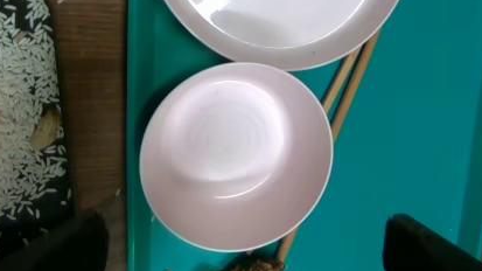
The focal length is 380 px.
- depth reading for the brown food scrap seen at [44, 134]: 9.6 inches
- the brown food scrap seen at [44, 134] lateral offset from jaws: 5.1 inches left
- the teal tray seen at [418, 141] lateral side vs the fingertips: right
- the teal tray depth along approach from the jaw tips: 7.7 inches
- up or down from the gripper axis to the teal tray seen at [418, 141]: down
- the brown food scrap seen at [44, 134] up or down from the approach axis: down
